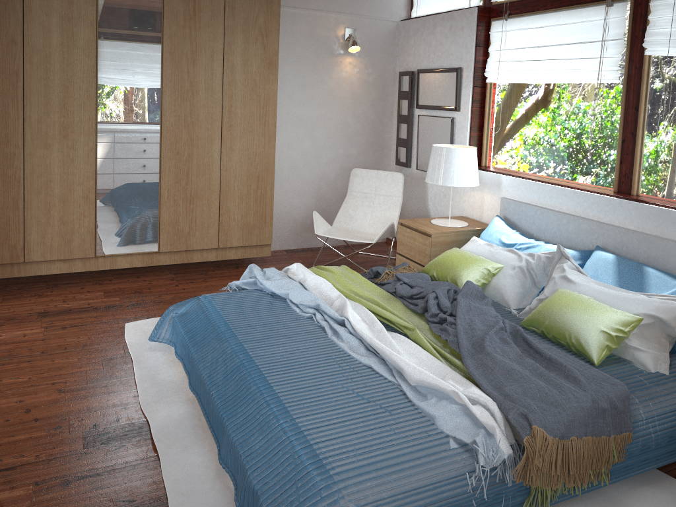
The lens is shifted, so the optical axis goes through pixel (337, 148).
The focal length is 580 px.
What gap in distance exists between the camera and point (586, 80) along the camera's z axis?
3.73 meters

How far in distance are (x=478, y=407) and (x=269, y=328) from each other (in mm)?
1152

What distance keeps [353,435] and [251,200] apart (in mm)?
2760

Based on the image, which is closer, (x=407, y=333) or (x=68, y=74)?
(x=407, y=333)

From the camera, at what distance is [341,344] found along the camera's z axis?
8.44 ft

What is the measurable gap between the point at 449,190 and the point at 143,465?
3279 mm

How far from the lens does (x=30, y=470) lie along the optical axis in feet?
6.99

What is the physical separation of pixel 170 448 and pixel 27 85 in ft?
8.52

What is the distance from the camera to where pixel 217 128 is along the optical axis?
4352 mm

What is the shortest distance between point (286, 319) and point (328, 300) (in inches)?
11.6

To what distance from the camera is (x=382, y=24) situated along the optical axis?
5.55 metres

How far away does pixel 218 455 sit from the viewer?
2.15 m

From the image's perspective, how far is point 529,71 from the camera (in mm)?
4171

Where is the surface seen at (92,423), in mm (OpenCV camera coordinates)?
(-1042, 1166, 2447)

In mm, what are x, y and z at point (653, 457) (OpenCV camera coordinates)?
(1193, 1167, 2176)

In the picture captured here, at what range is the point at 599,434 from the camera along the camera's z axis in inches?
78.6

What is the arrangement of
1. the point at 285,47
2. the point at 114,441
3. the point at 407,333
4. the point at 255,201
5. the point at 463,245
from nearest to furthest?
the point at 114,441, the point at 407,333, the point at 463,245, the point at 255,201, the point at 285,47

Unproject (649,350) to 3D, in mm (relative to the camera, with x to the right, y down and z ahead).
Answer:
(1382, 894, 2552)

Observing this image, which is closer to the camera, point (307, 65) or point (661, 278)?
point (661, 278)

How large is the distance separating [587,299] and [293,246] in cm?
308

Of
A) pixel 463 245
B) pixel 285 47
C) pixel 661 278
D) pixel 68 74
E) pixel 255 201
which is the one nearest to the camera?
pixel 661 278

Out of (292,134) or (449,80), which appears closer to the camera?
(449,80)

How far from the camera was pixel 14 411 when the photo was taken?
8.23ft
